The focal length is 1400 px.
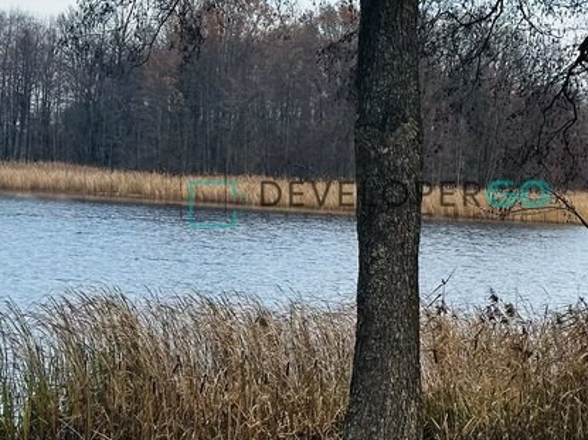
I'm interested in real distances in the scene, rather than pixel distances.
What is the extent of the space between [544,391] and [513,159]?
1.93 meters

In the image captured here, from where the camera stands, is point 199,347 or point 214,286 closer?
point 199,347

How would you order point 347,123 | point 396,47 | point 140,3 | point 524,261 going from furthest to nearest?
point 347,123 > point 524,261 > point 140,3 > point 396,47

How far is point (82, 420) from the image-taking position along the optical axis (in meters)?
11.0

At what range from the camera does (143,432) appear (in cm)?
1056

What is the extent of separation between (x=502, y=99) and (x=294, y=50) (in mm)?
30802

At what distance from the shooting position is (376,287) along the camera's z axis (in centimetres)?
757

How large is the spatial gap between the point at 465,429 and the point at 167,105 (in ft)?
149

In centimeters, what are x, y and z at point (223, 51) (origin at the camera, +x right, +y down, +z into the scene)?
(-252, -603, 5026)

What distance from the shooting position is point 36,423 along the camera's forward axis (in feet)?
37.0

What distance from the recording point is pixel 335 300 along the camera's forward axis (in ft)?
62.9

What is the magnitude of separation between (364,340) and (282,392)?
2.86 m

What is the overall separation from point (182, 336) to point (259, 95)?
43.0 m

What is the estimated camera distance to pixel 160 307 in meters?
11.4

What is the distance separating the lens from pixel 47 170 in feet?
175

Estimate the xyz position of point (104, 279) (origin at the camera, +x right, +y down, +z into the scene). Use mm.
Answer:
(-3157, 990, 23601)

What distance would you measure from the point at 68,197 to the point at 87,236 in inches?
724

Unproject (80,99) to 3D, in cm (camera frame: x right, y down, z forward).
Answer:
(-1006, -568, 6668)

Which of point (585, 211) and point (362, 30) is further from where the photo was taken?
point (585, 211)

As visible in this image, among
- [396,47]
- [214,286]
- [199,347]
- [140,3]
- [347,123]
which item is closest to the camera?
[396,47]

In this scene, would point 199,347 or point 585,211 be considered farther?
point 585,211

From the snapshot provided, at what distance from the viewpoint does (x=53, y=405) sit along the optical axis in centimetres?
1117

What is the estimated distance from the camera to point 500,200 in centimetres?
1350
